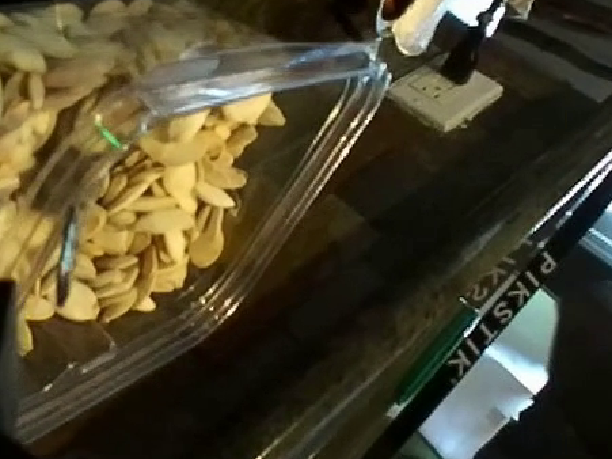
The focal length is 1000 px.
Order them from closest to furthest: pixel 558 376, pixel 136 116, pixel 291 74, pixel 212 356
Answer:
pixel 558 376 → pixel 136 116 → pixel 291 74 → pixel 212 356

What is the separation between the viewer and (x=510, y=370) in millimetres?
2152

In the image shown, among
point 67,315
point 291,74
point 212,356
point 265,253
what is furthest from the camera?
point 212,356

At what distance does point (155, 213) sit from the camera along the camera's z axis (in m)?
0.343

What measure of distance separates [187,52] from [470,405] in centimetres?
188.2

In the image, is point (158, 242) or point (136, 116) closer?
point (136, 116)

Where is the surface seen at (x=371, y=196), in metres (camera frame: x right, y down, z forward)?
(0.044, -0.024, 0.747)

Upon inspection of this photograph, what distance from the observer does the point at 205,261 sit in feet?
1.249

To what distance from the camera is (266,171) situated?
1.228 ft

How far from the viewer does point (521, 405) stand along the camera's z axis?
2.114 metres

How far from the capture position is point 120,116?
23.8 cm

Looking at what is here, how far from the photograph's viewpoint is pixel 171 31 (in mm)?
300

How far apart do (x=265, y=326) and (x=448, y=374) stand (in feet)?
0.915

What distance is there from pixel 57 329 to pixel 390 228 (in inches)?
16.83

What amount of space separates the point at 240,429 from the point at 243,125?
20.1 centimetres

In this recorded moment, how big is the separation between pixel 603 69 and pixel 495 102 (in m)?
0.154

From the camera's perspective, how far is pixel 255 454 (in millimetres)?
490

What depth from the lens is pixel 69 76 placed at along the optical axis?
0.817 ft

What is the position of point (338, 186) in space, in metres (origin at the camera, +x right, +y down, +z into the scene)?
(0.021, -0.031, 0.742)

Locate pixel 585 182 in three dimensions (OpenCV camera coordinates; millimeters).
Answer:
(203, -36, 806)

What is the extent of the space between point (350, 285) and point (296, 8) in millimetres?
182

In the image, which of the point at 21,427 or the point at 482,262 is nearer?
the point at 21,427

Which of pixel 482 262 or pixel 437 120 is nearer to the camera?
pixel 482 262
